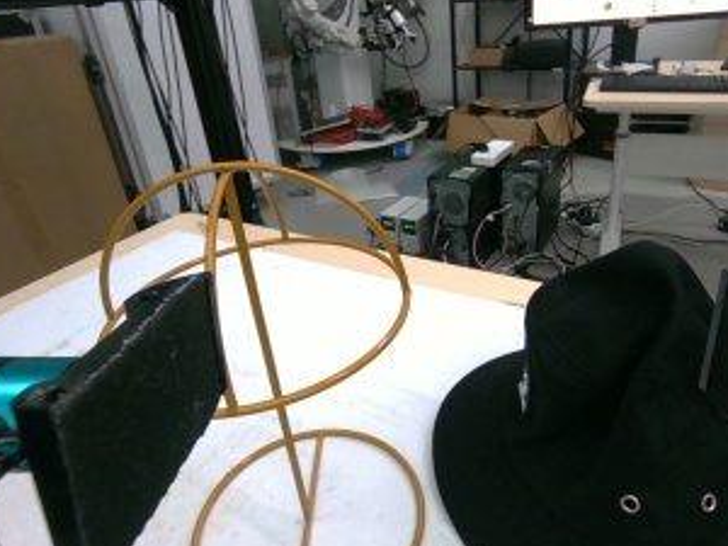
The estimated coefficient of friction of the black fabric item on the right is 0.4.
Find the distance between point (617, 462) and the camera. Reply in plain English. Looks like 9.5 inches.
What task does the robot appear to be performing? Placing a hat on a stand
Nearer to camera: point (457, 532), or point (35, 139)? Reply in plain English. Point (457, 532) is the nearer one.
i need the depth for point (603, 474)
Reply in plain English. The depth is 9.8 inches.
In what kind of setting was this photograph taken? A cluttered laboratory or workshop
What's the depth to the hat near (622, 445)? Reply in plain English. Close to 9.4 inches.
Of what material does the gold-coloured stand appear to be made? The stand appears to be made of metal wire or thin metal rod.
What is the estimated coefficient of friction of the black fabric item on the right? The estimated coefficient of friction of the black fabric item is 0.4.
